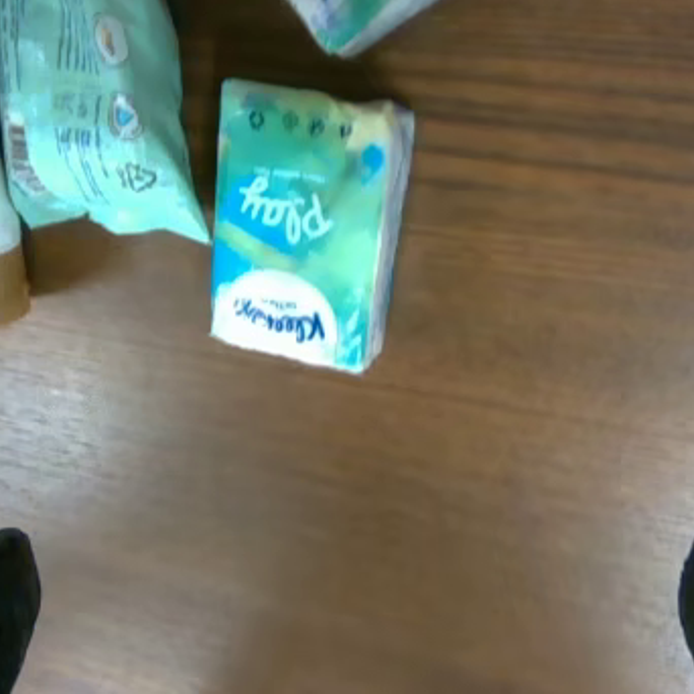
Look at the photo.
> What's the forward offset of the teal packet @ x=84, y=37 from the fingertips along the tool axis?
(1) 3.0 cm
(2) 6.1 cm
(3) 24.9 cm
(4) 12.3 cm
4
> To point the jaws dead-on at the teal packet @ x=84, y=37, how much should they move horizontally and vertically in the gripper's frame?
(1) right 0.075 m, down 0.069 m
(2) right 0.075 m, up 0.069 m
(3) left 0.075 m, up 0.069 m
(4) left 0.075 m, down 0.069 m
3
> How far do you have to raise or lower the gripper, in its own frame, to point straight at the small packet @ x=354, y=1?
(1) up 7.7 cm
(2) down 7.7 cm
1
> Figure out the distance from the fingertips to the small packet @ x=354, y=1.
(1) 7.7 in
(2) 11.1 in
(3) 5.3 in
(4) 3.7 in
3
